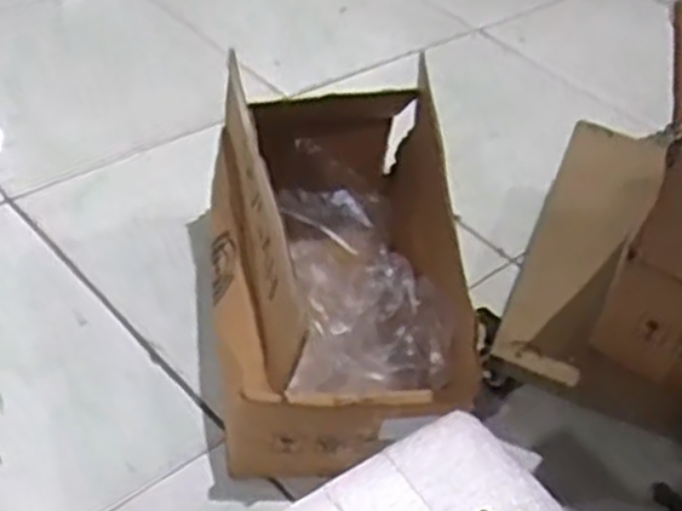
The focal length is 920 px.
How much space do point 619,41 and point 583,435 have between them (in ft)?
2.432

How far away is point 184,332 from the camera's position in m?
0.886

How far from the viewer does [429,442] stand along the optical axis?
42.7 cm

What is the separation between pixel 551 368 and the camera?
80.1cm

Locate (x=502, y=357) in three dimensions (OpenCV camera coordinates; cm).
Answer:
(14.2, 9.0, 80.7)

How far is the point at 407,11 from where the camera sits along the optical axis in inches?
55.28

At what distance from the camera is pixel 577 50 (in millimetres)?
1368

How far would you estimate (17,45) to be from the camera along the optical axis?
121.3cm

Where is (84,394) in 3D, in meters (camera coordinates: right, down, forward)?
(-0.227, 0.123, 0.811)

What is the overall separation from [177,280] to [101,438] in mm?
205

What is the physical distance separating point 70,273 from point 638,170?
587 millimetres

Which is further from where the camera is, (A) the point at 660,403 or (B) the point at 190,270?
(B) the point at 190,270

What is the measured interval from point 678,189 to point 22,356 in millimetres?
579

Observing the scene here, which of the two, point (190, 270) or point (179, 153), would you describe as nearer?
point (190, 270)

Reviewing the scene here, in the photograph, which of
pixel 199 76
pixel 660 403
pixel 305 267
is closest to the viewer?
pixel 660 403

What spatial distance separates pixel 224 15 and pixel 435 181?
64.2 centimetres

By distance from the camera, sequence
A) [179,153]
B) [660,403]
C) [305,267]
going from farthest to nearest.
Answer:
[179,153]
[305,267]
[660,403]

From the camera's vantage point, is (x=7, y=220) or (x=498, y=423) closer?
(x=498, y=423)

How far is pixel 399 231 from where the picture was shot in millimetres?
953

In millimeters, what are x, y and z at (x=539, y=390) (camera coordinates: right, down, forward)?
(175, 119, 807)

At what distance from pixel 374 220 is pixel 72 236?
317 millimetres

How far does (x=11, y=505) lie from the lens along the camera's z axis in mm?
726

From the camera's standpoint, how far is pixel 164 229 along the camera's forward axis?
3.228 feet
